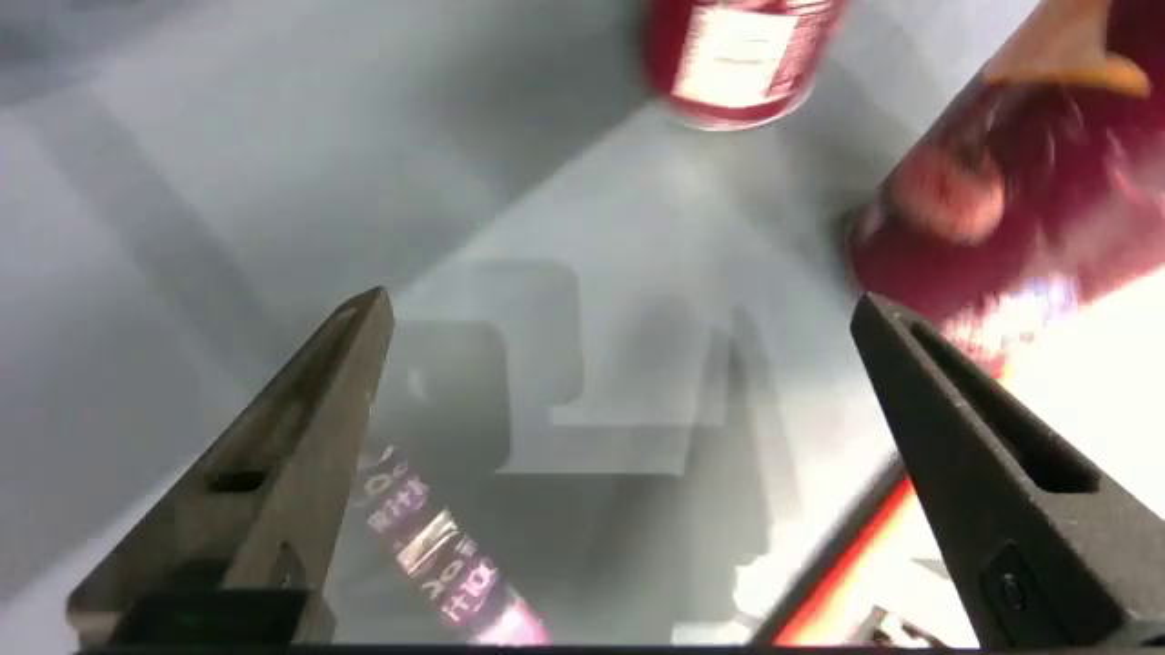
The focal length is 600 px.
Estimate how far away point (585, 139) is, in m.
0.212
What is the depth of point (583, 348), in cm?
18.2
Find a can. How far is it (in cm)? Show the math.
Pixel: (734, 53)
Edge pixels: (647, 65), (818, 65)
Size in the image = 818 - 647 = 171 px
Actual size ≈ 5.5 cm
Depth = focal length × actual size / size in the image = 600 × 5.5 / 171 = 19.3 cm
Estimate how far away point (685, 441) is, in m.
0.172
